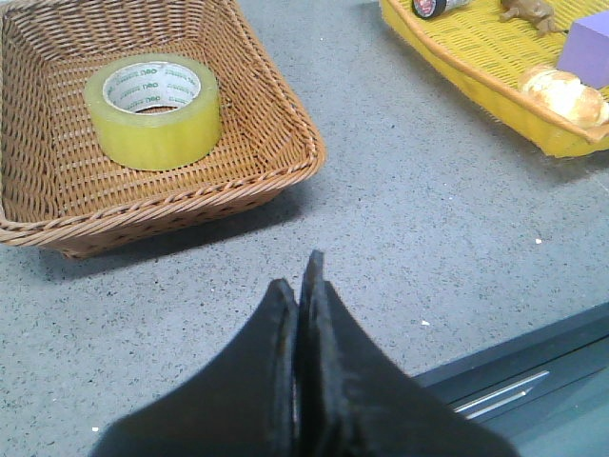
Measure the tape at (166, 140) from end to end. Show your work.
Real size ≈ 10.3 cm
Edge pixels: (93, 125), (218, 97)
Size in pixels = √((218 − 93)² + (125 − 97)²) = 128 px
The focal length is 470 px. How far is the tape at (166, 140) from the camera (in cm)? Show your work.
Depth = focal length × real size / size in pixels = 470 × 10.3 / 128 = 37.8 cm
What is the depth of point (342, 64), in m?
0.57
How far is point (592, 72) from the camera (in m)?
0.54
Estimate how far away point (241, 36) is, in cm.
47.1
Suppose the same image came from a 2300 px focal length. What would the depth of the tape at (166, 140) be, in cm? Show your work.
Depth = focal length × real size / size in pixels = 2300 × 10.3 / 128 = 185.1 cm
